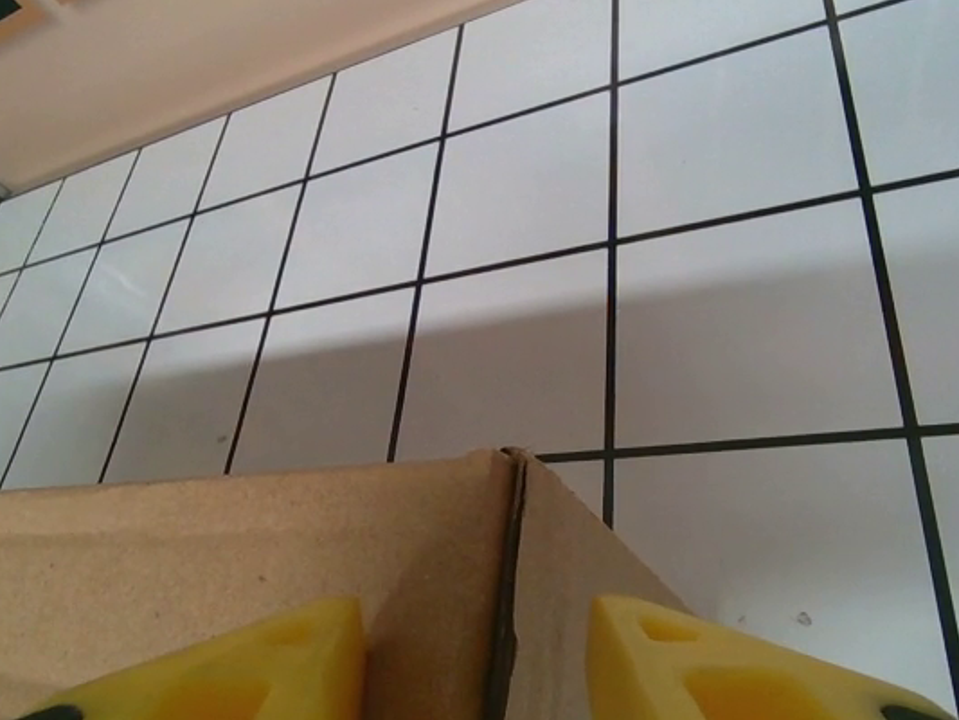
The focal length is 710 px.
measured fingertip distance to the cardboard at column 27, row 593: 9.7 cm
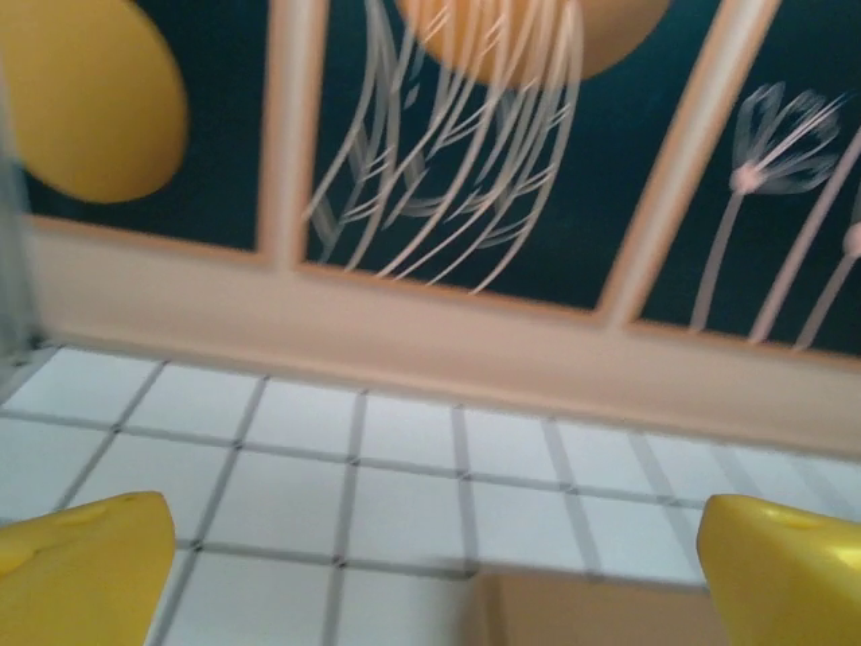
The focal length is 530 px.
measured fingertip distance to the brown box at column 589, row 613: 32.5 cm
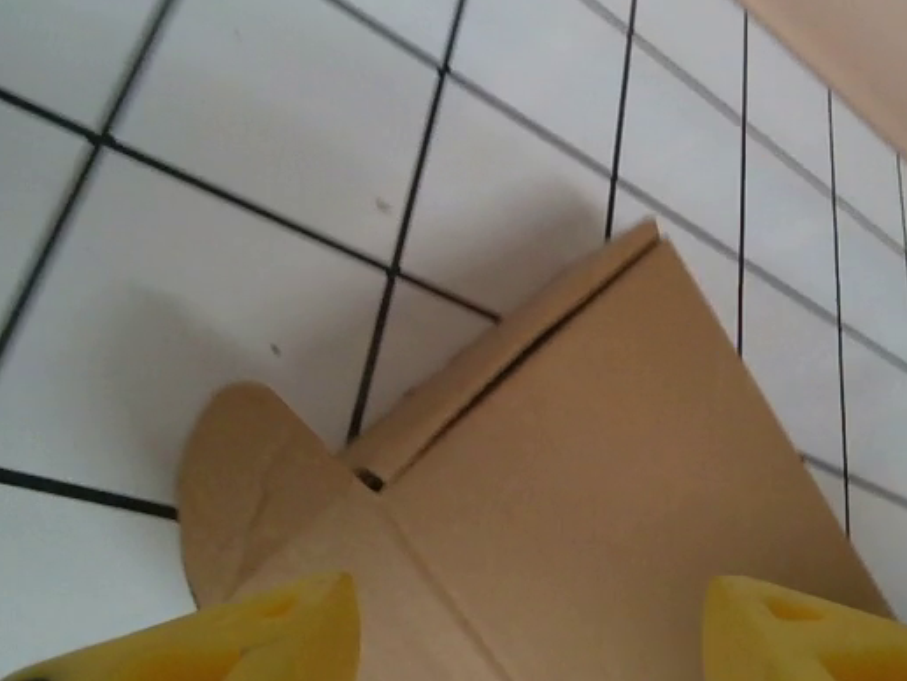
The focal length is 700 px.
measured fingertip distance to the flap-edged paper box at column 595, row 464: 13.5 cm
